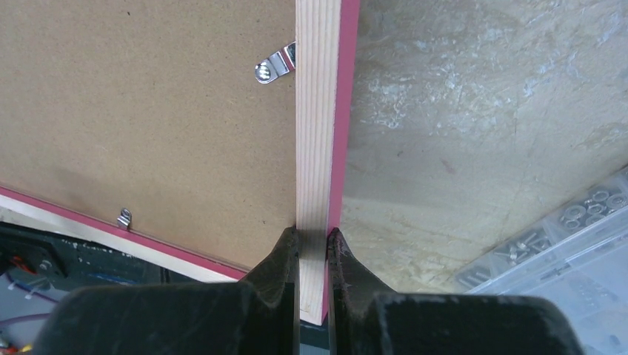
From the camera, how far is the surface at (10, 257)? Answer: Approx. 44.4 cm
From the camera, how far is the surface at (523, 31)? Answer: Approx. 17.2 cm
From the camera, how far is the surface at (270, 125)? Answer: Approx. 14.1 cm
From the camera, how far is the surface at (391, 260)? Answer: Approx. 30.4 cm
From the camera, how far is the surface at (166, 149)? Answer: Approx. 16.7 cm
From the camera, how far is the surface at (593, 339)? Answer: Approx. 25.6 cm
